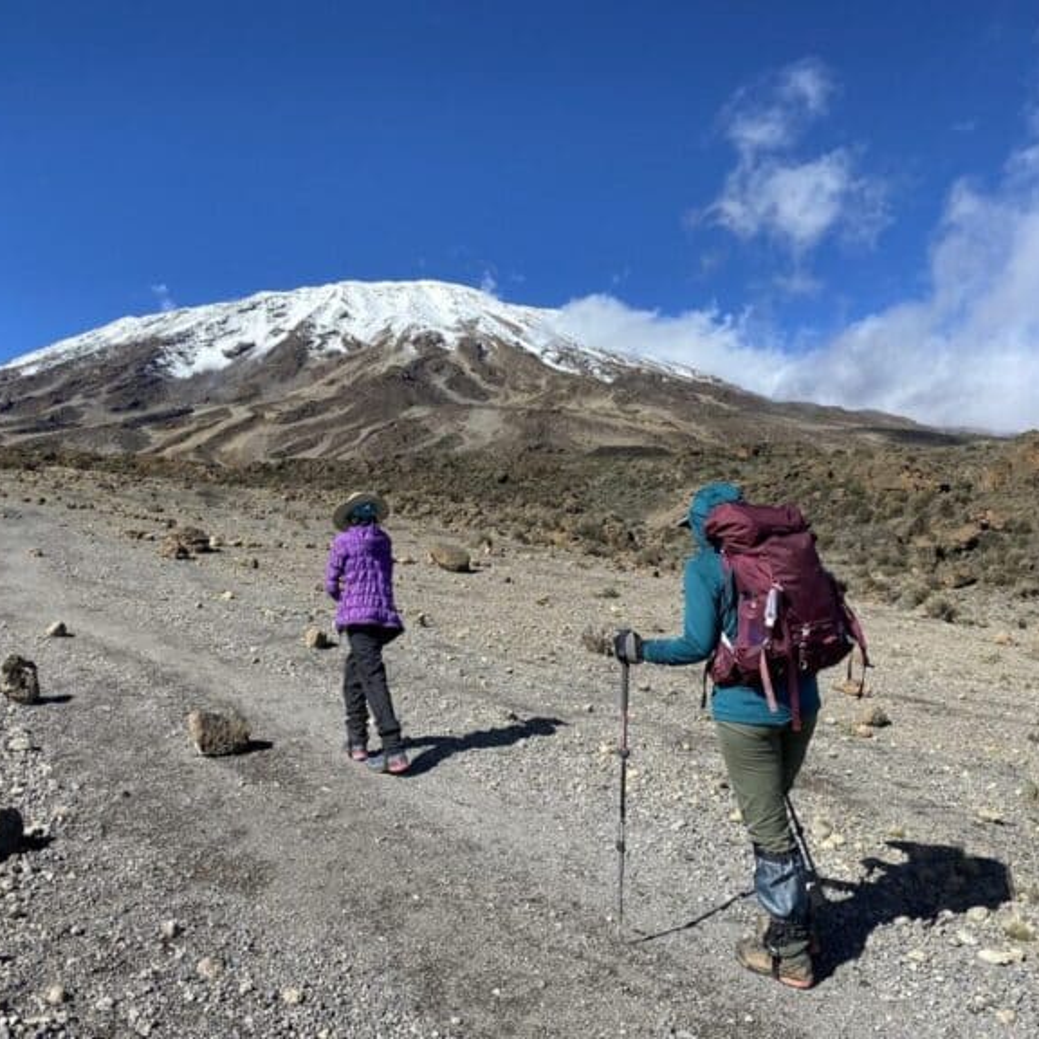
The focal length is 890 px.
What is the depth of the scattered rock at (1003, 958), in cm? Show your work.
Edges: (976, 955), (1024, 957)
Physical size ~ 21.4 cm
Apparent size = sqrt((1024 - 976)**2 + (957 - 955)**2) = 48 px
Depth = focal length * physical size / apparent size = 890 * 21.4 / 48 = 396.8 cm
